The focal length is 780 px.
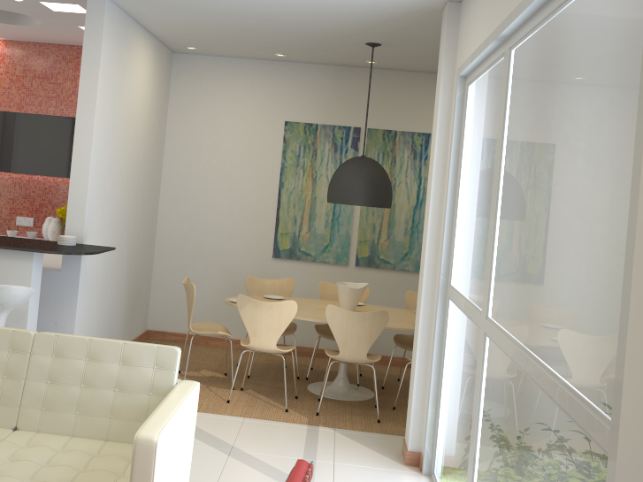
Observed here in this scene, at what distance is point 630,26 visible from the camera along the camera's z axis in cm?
222

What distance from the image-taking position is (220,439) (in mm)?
5606

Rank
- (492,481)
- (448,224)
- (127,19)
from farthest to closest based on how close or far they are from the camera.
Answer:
(127,19)
(448,224)
(492,481)

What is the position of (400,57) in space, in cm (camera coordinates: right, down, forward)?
(78, -182, 768)

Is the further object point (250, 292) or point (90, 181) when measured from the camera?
point (250, 292)

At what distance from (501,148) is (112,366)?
227 cm

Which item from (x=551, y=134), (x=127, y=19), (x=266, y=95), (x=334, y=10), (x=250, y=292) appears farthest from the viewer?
(x=266, y=95)

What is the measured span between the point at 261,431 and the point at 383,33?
3.39m

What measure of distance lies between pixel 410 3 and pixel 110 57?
252 cm

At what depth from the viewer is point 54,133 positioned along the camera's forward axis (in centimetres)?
823

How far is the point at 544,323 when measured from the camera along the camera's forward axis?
9.52 feet

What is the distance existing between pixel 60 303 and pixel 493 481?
3.89 meters

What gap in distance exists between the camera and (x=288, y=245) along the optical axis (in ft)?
28.1

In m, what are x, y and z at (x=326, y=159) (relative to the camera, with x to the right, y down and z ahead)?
(0.06, -0.89, 8.51)

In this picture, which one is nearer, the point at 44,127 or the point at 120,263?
the point at 120,263

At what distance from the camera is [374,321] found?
6.42m

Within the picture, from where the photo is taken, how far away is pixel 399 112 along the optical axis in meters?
8.47

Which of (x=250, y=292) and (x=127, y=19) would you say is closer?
(x=127, y=19)

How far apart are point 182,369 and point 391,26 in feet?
12.2

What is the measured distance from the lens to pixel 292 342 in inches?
341

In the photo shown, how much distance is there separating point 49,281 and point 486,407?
379cm

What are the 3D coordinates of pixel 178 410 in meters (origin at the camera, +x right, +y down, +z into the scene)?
(-0.66, 0.78, 3.66)

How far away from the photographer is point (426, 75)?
27.7 ft
